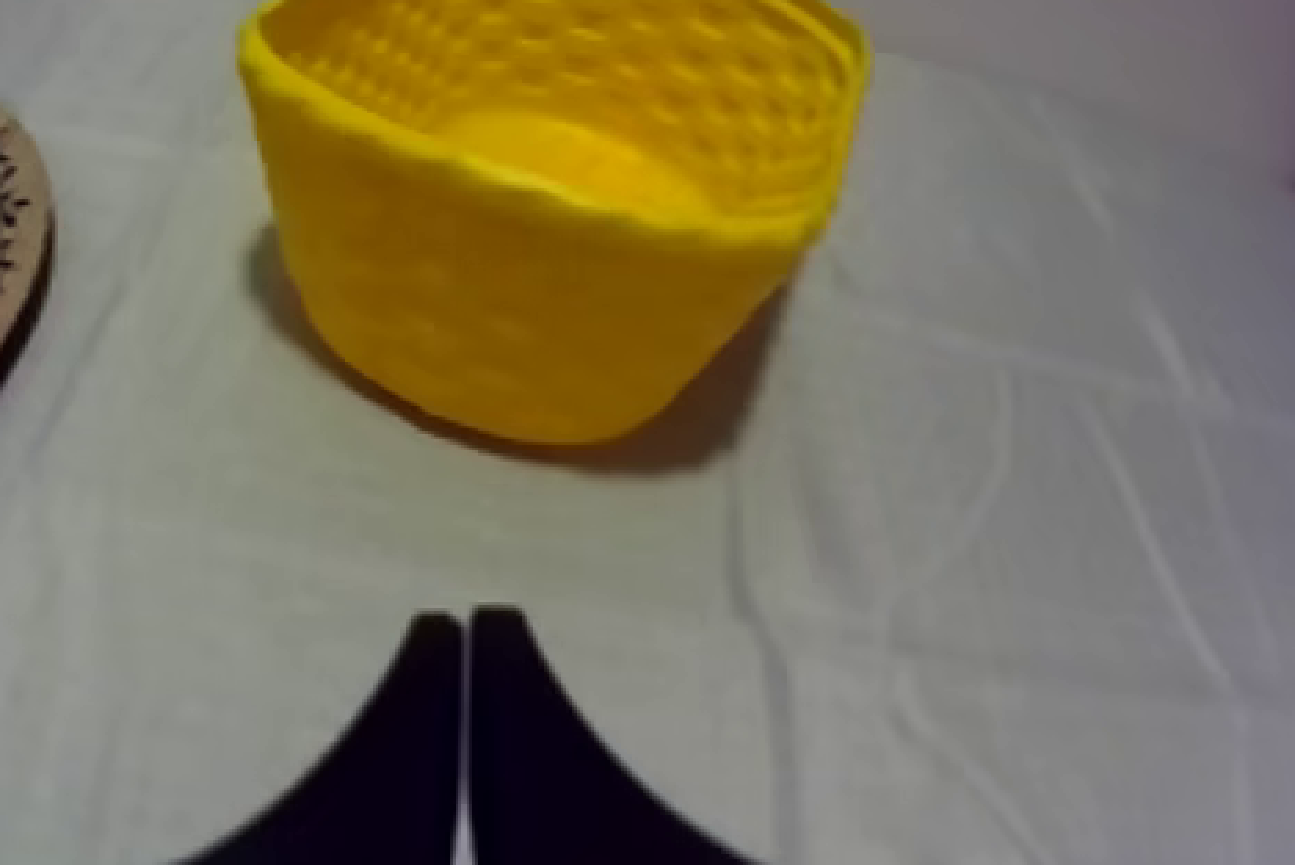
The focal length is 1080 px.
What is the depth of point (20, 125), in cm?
39.3
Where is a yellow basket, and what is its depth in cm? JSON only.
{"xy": [559, 92], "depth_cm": 46.4}
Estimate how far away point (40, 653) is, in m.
0.263
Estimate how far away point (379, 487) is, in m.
0.323
